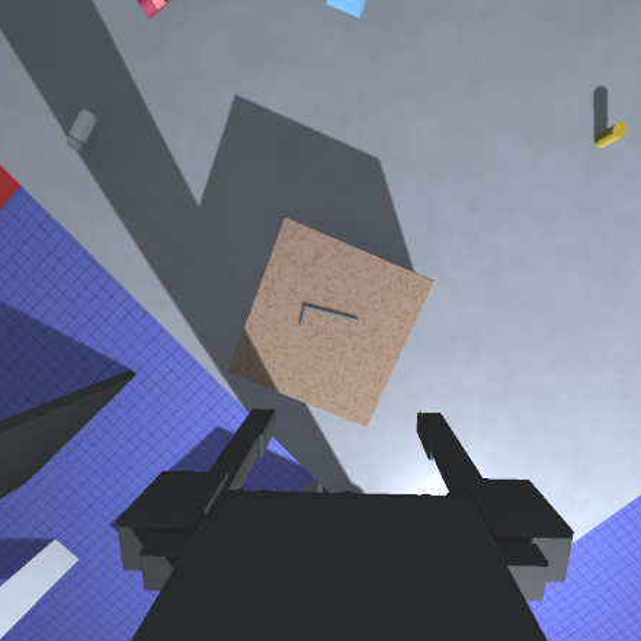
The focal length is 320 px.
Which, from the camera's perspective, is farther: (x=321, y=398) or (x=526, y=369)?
(x=526, y=369)

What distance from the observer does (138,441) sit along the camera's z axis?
1.56 metres

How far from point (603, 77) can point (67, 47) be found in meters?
0.69

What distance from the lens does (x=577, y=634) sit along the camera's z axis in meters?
1.46

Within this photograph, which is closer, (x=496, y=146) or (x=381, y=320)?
(x=381, y=320)

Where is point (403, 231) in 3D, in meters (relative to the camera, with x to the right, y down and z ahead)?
(0.118, -0.121, 0.435)

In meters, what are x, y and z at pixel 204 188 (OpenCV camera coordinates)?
(-0.152, -0.178, 0.456)

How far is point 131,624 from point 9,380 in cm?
140.0

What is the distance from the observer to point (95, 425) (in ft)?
5.17

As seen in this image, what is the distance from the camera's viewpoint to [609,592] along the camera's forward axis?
4.639 feet

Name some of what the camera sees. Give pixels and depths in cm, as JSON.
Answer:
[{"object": "box", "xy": [329, 343], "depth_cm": 36.8}, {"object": "plug", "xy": [82, 130], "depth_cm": 44.9}, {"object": "hex key", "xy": [319, 310], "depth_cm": 36.2}, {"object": "cap", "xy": [611, 134], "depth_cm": 37.0}]

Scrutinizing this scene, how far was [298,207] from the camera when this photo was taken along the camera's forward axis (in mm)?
446

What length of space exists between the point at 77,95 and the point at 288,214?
31.0 centimetres

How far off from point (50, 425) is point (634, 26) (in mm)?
1742

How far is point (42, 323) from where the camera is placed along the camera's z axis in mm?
1538

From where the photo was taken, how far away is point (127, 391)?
1538mm

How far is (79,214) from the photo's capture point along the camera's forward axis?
1.569ft
